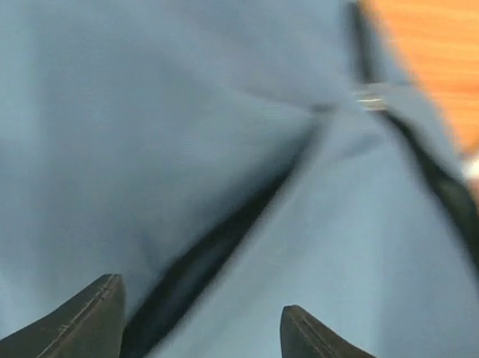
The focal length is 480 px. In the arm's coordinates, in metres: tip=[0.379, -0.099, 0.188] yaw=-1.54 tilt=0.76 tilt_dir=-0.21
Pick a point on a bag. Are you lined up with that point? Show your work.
Bag: at (260, 147)
Where the gripper would land if it went straight down: (158, 265)
Offset right in the image ≈ 0.050 m
Offset up in the image ≈ 0.057 m
Image right, in the arm's axes = (cos(yaw), sin(yaw)) = (cos(-1.54), sin(-1.54)) = (0.031, -1.000)
Image up, in the arm's axes = (-sin(yaw), cos(yaw)) = (1.000, 0.031)
Move = offset right × image right + offset up × image up = 0.050 × (0.031, -1.000) + 0.057 × (1.000, 0.031) = (0.059, -0.048) m
Goal = tip + move = (0.379, -0.099) + (0.059, -0.048) = (0.438, -0.147) m
Distance to move = √(0.059² + (-0.048)²) = 0.076 m
Lined up (within 0.02 m)? 0.076 ≥ 0.02, so no
